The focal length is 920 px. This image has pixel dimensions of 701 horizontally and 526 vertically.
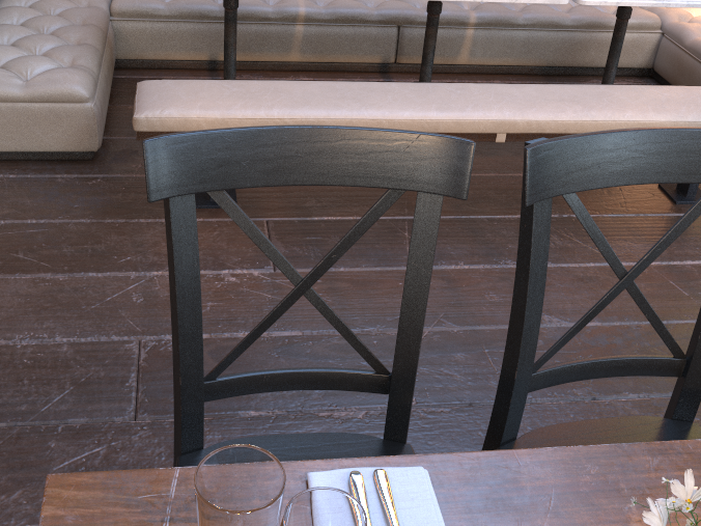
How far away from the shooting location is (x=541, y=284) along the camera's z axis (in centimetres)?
147

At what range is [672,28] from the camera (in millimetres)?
4415

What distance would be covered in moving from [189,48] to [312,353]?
6.94 feet

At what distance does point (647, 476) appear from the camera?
3.94 ft

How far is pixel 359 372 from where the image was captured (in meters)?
1.55

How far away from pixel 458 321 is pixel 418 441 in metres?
0.54

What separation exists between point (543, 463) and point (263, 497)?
1.33 ft

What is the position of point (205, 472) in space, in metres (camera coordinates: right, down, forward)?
(-0.15, 0.21, 0.95)

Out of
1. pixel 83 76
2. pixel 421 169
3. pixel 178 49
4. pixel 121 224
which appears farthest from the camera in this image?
pixel 178 49

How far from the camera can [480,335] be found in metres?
2.66

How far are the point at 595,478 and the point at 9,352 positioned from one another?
1733mm

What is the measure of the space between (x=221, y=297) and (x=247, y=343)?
126 centimetres

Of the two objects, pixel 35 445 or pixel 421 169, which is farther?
pixel 35 445

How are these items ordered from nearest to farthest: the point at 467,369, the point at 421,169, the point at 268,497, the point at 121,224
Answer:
the point at 268,497 < the point at 421,169 < the point at 467,369 < the point at 121,224

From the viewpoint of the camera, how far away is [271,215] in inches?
124

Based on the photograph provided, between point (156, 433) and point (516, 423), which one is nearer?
point (516, 423)

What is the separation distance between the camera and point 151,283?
2.74 m

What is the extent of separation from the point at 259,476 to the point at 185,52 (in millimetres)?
3440

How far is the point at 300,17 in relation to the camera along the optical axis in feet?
13.6

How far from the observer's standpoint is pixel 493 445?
1639mm

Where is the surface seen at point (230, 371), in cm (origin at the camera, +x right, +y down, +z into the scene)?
(-32, 29, 243)

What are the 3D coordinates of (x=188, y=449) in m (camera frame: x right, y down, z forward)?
(-0.27, 0.31, 1.54)

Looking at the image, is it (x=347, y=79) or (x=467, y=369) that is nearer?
(x=467, y=369)
